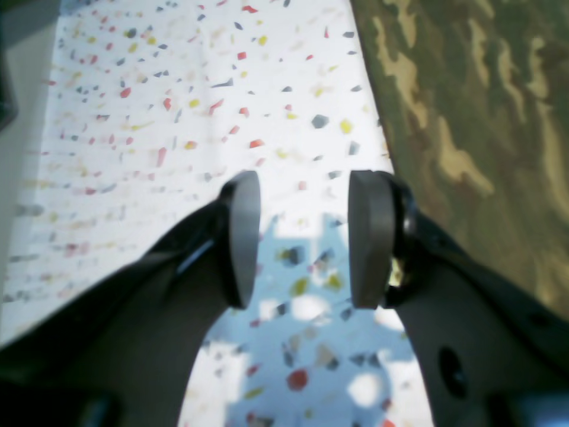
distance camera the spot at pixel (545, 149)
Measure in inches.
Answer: 7.6 inches
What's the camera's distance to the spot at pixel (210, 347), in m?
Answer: 0.246 metres
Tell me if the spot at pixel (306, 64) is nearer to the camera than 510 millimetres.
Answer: yes
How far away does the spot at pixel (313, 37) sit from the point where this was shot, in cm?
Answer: 29.7 centimetres
